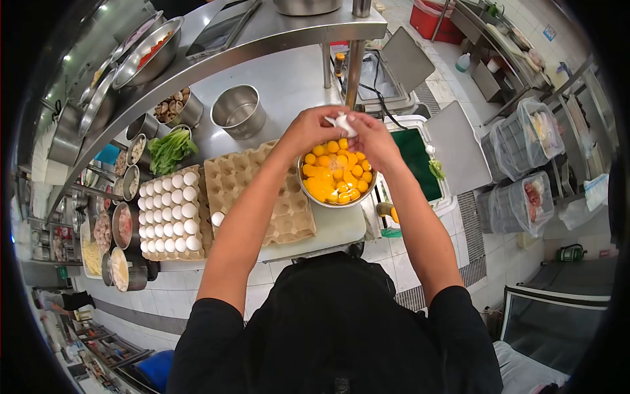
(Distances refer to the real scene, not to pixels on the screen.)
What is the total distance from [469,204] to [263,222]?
187.7 cm

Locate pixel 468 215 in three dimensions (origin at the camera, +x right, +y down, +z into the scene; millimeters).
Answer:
(1352, 163, 1432)

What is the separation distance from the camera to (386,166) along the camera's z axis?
34.1 cm

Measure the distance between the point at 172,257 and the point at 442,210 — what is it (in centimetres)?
105.3

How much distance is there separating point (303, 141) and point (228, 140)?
0.485 m

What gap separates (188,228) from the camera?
47.8 centimetres

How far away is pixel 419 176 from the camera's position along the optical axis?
3.805 feet

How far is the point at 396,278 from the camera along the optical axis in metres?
1.397

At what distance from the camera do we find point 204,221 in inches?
21.96

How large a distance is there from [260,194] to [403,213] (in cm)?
25.6

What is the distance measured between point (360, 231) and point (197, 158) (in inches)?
26.13

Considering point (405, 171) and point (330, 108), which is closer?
point (405, 171)

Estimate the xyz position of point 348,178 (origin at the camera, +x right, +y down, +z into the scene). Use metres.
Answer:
(0.076, -0.047, 0.496)

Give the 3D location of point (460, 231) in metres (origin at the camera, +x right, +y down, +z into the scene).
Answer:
(1.218, 0.294, 1.391)

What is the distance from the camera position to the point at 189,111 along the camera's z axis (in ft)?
2.150

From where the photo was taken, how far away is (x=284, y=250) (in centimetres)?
57.0

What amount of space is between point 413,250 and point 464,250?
151.1cm

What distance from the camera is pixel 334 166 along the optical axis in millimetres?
498

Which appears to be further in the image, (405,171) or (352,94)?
(352,94)

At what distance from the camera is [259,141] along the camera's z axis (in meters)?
0.716
